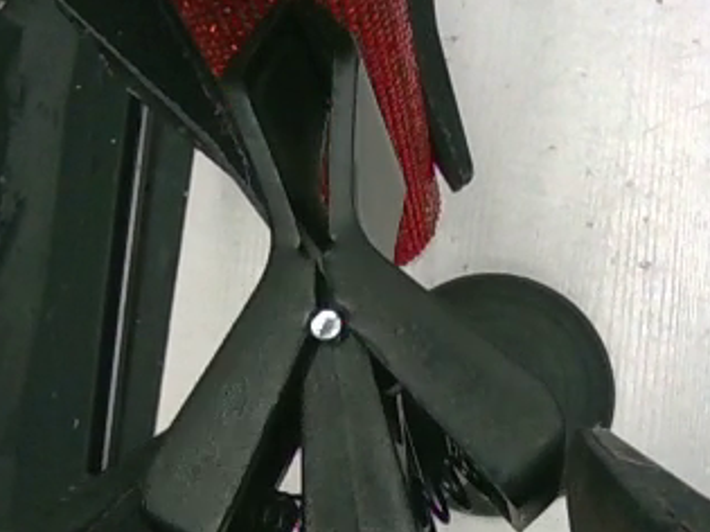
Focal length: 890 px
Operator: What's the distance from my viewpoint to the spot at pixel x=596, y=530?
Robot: 12.6 cm from the camera.
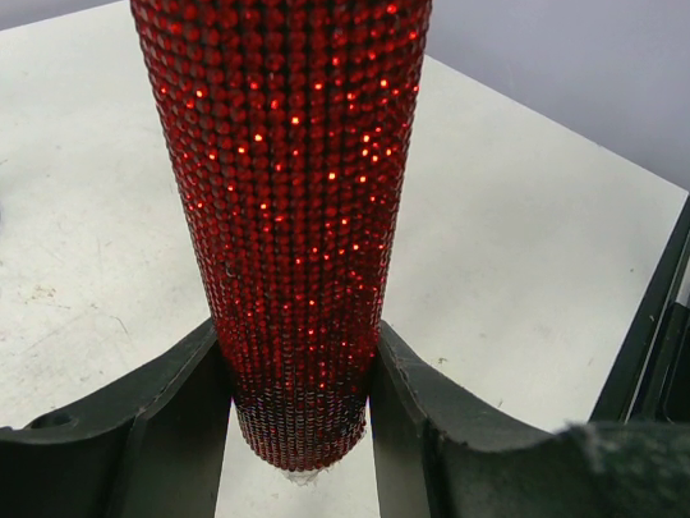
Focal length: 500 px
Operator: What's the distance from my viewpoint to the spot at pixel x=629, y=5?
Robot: 59.2 cm from the camera.
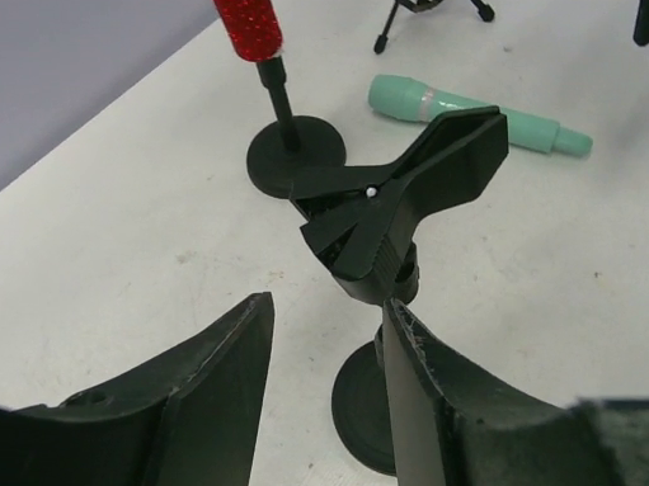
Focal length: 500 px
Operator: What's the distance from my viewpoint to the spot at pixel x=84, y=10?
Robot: 59.3 cm from the camera.
